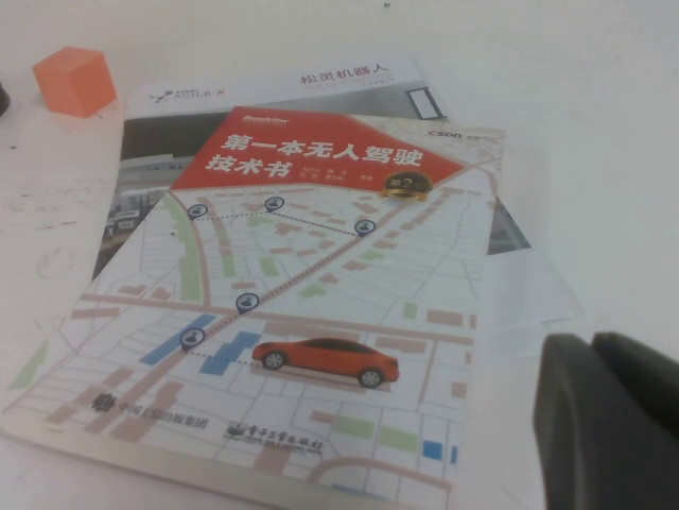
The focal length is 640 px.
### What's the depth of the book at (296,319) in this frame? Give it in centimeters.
28.3 cm

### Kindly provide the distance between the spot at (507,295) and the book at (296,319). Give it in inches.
3.9 in

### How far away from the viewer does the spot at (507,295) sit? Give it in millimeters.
298 mm

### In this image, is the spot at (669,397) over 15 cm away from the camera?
no

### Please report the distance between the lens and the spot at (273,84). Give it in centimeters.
48.4 cm

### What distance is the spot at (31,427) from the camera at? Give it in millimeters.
258 mm

